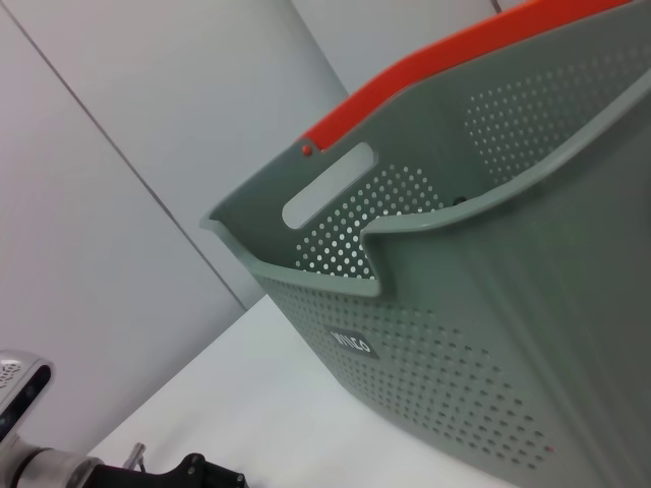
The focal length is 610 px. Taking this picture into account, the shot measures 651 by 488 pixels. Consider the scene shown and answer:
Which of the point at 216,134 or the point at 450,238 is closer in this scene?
the point at 450,238

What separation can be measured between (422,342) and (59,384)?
0.64 m

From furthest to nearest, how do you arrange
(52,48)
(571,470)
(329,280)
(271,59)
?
(271,59) → (52,48) → (329,280) → (571,470)

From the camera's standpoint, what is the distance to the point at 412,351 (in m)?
0.32

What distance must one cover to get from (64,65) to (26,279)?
0.27m

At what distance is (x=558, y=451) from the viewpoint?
27.9 cm

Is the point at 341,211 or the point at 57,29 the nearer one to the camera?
the point at 341,211

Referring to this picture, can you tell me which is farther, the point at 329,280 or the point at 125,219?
the point at 125,219

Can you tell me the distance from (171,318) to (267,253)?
0.38 m

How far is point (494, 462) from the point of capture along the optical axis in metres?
0.34

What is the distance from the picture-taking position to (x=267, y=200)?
53.2cm

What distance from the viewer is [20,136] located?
75.7 cm

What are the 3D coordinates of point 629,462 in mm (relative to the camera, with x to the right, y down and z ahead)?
(124, 90, 260)

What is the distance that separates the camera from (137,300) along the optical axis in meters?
0.83

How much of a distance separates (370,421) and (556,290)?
0.29m

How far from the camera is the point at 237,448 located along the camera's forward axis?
573 millimetres

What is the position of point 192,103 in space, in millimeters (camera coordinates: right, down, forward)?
(-192, -198, 853)

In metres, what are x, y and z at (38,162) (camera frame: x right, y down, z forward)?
(-0.362, -0.105, 0.768)

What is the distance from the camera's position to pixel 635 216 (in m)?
0.23

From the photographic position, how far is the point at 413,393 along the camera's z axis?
1.184 feet

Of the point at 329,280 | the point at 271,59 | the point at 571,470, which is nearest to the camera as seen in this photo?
the point at 571,470

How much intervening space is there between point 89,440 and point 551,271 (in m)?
0.75

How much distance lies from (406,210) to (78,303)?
18.15 inches
